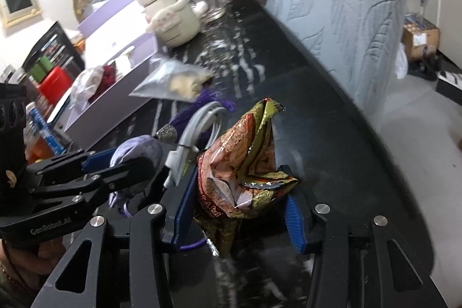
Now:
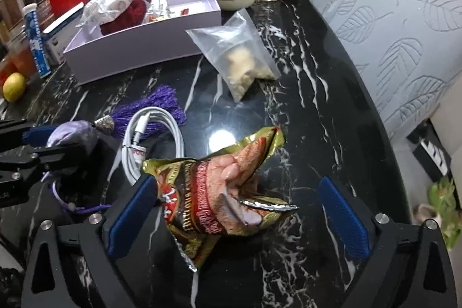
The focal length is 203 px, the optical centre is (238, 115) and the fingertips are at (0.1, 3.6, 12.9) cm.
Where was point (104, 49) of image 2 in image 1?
[92, 117]
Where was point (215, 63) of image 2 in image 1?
[167, 95]
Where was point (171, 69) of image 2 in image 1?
[142, 113]
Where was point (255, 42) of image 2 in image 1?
[185, 65]
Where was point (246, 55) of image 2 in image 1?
[183, 79]
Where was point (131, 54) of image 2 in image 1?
[111, 114]
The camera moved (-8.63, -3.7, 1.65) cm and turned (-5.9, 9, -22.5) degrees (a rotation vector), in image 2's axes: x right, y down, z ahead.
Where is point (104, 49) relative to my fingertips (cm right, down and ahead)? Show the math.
In image 1: (92, 117)
Lens distortion: too large to triangulate
Estimated depth ≈ 20.6 cm
Right of the camera ≈ -17.1 cm
Down from the camera ≈ -8.4 cm
Offset = (right, down, depth) − fingertips = (-17.1, -8.4, 20.6) − (0.1, 3.6, 12.9) = (-17.2, -12.0, 7.7) cm
Between the fingers? no
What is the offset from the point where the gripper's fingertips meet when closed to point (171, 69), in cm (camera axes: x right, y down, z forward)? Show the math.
In image 1: (142, 113)
Lens distortion: too large to triangulate
Estimated depth ≈ 23.8 cm
Right of the camera ≈ -8.4 cm
Down from the camera ≈ -5.8 cm
Offset = (right, down, depth) − fingertips = (-8.4, -5.8, 23.8) − (0.1, 3.6, 12.9) = (-8.5, -9.4, 10.9) cm
Between the fingers? no
